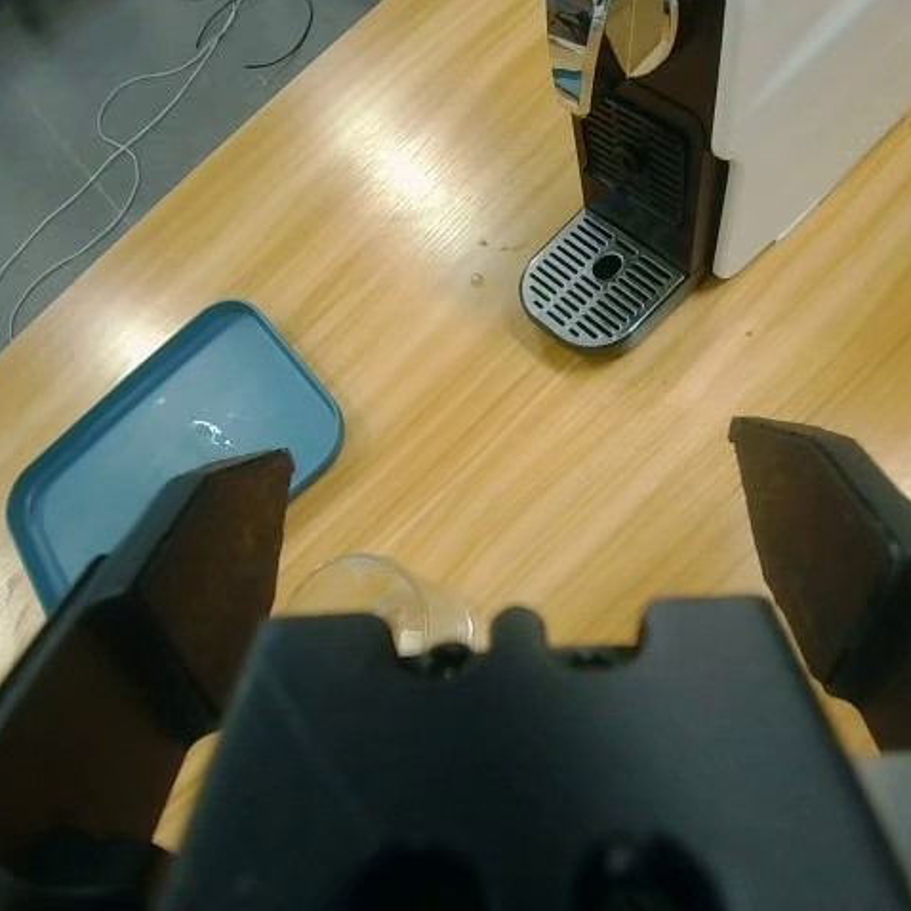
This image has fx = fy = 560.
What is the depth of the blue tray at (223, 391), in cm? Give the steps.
Physical size: about 24.1 cm
Edge pixels: (33, 583), (299, 361)
Apparent size = sqrt((299 - 33)^2 + (583 - 361)^2) = 346 px
Distance = focal length * physical size / apparent size = 560 * 24.1 / 346 = 39.0 cm
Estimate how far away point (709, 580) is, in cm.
30.1
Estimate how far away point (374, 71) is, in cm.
46.7
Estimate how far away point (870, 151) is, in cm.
35.0
